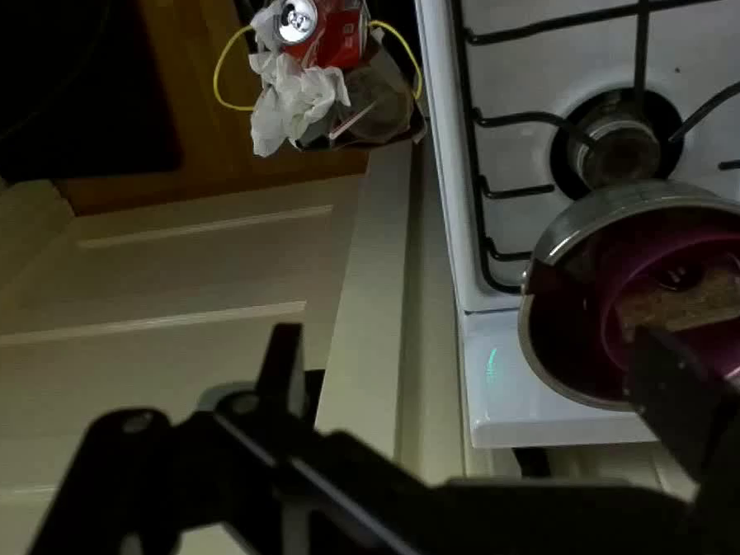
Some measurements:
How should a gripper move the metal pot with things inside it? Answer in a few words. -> Keep it level and move slowly
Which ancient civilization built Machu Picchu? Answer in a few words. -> The Inca civilization
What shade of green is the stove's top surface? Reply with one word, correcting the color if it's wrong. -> White
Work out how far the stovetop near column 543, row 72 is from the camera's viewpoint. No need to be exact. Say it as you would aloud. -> Forty-seven centimetres.
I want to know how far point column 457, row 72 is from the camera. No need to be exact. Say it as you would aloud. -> Forty-six centimetres.
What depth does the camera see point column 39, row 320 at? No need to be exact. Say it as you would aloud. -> One hundred twenty-one centimetres.
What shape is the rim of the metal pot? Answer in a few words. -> Round, like a circle
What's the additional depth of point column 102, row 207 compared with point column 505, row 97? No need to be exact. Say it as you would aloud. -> One hundred twenty centimetres.
